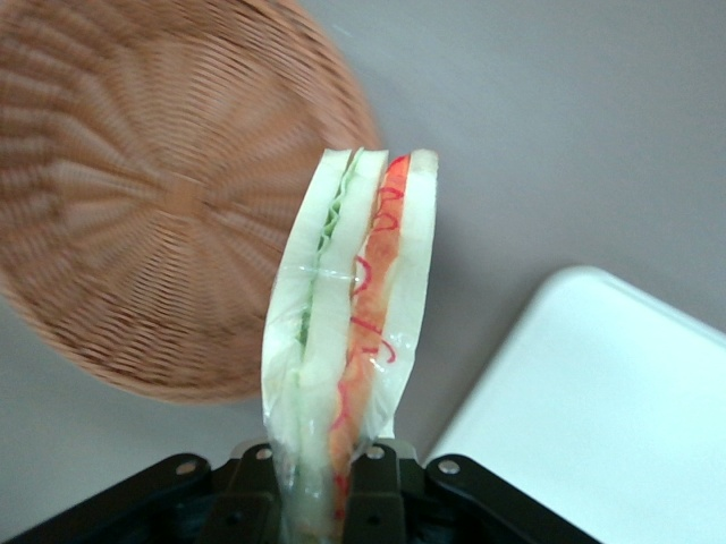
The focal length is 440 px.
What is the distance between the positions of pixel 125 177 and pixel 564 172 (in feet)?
1.04

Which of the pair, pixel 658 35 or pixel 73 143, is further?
pixel 73 143

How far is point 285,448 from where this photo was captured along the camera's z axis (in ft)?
0.38

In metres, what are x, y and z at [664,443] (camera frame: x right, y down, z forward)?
(0.237, 0.132, 0.347)

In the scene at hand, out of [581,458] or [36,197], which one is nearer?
[36,197]

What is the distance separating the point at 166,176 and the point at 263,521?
0.29m

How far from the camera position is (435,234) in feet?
1.07

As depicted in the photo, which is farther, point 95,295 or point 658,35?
point 95,295

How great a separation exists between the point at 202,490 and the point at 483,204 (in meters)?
0.26

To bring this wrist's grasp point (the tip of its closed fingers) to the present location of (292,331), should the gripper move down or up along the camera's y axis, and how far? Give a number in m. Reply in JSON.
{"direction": "up", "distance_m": 0.037}

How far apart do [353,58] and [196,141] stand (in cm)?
12.4

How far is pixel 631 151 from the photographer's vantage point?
297mm

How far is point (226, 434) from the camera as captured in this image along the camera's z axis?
38.9 cm

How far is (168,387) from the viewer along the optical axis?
0.32m

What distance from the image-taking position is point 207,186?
31.9 cm

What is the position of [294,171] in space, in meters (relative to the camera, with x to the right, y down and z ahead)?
(-0.051, -0.075, 0.310)

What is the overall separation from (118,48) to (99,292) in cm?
18.0

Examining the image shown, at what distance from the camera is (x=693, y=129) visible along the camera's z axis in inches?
11.40

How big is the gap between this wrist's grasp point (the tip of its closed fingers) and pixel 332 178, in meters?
0.09

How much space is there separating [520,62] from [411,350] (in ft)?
0.81

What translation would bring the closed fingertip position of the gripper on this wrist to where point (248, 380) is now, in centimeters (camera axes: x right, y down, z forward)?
(-7.2, 2.1, 15.1)

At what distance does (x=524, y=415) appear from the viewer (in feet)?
1.16

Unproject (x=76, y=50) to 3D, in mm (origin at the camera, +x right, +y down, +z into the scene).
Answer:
(-193, -152, 292)

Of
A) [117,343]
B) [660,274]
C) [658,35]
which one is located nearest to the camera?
[658,35]

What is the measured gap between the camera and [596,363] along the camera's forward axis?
336 millimetres

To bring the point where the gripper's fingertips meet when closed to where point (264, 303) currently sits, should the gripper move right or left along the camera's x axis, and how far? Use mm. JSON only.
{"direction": "left", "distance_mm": 66}

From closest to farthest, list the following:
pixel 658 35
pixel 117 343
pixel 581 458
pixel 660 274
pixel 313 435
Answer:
pixel 313 435 → pixel 658 35 → pixel 660 274 → pixel 117 343 → pixel 581 458
